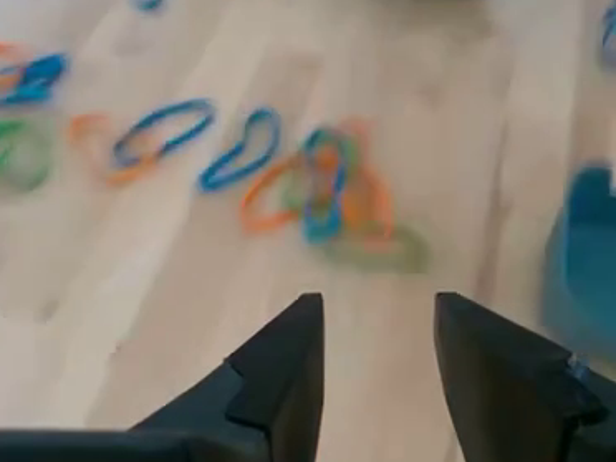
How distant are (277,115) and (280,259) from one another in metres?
0.115

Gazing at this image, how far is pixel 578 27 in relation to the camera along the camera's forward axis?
423 millimetres

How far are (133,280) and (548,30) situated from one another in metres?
0.367

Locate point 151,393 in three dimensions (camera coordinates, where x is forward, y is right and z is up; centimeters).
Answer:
(29.3, -8.4, -8.8)

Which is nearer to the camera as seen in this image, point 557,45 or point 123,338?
point 123,338

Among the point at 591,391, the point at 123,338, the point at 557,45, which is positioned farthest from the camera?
the point at 557,45

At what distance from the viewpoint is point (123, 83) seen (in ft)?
1.336

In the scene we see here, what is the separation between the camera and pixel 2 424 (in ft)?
0.946

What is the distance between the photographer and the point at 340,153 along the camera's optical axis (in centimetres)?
36.8

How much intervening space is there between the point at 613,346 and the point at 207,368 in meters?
0.209

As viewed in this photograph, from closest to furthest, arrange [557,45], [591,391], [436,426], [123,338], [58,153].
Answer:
[591,391]
[436,426]
[123,338]
[58,153]
[557,45]

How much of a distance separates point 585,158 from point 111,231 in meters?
0.318

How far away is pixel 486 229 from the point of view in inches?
13.19

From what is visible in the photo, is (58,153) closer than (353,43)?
Yes

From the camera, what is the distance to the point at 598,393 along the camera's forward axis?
0.064 meters

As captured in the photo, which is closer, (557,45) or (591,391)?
(591,391)

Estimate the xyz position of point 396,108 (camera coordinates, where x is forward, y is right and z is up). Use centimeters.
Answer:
(38.7, 6.4, 8.9)

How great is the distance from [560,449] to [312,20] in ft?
1.393

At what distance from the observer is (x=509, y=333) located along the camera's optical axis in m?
0.084

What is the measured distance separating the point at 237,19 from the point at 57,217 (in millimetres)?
214

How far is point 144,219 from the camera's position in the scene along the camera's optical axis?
347 mm

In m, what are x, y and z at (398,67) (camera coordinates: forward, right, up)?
(0.406, 0.069, 0.125)

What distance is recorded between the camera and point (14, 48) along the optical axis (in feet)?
1.409
